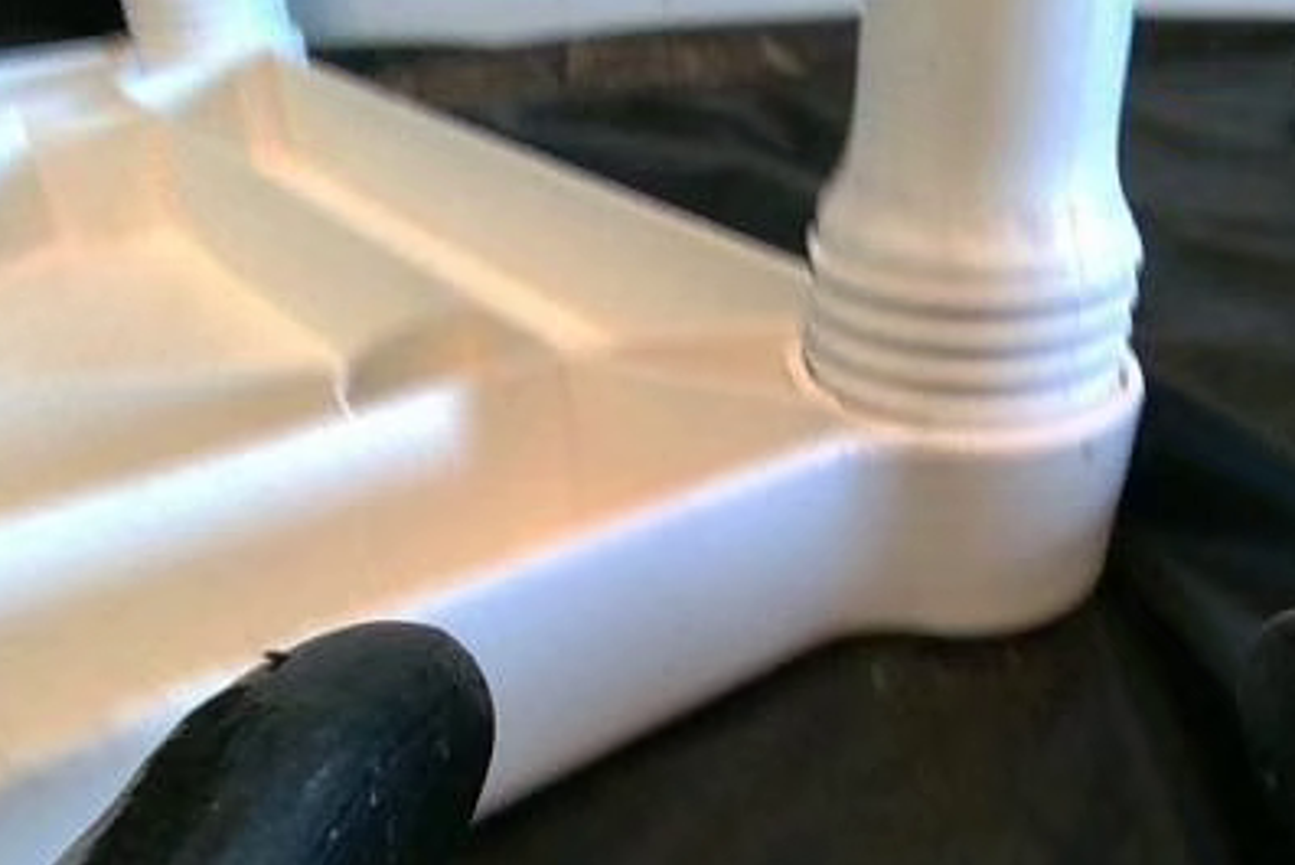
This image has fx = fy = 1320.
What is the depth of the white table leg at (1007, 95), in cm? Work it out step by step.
True span: about 3.6 cm
Opposite edges: (856, 86), (1119, 103)
Span in the image = sqrt((1119 - 856)^2 + (103 - 86)^2) = 264 px
Distance = focal length * true span / span in the image = 1320 * 3.6 / 264 = 18.0 cm
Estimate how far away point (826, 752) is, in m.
0.189
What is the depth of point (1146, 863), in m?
0.170
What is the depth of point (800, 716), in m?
0.195
